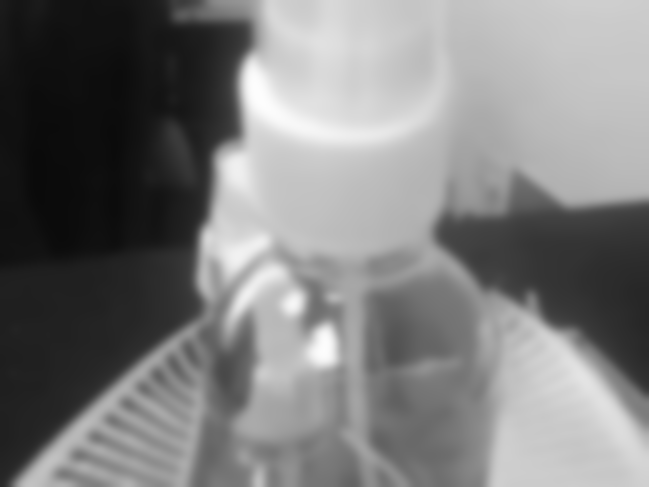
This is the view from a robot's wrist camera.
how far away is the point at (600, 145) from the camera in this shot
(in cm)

119.3cm.

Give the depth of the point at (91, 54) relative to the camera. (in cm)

60.5cm.

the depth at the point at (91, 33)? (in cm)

59.4cm.

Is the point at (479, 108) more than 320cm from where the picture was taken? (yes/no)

No.

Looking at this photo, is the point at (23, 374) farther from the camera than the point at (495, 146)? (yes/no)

No.

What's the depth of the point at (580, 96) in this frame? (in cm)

122.6cm.

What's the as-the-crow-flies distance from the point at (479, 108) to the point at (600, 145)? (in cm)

46.6cm.

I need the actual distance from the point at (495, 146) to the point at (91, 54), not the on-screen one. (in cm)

114.2cm.

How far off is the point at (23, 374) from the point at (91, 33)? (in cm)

34.0cm.

